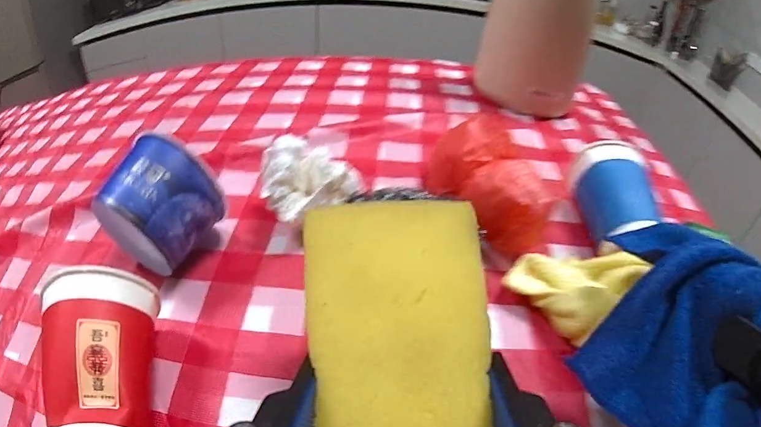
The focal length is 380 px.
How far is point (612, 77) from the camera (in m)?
1.457
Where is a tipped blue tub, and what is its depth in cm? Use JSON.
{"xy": [160, 209], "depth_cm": 16.8}
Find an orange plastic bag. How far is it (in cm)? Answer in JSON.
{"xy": [492, 184], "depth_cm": 21.9}
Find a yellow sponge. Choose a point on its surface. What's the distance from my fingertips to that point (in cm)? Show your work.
Where the fingertips would meet: pixel (400, 363), depth ~ 13.1 cm
Yellow sponge: pixel (394, 337), depth ~ 10.6 cm
Forward = object depth - fingertip depth = 10.6 - 13.1 = -2.5 cm
Right of the fingertips ~ -0.2 cm
Down from the fingertips ~ -1.4 cm
Distance = sqrt(forward**2 + right**2 + down**2) = sqrt((-2.5)**2 + (-0.2)**2 + (-1.4)**2) = 2.9 cm
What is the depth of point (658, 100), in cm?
142.3
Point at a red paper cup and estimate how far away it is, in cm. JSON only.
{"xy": [99, 362], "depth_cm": 11.7}
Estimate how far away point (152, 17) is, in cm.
116.1
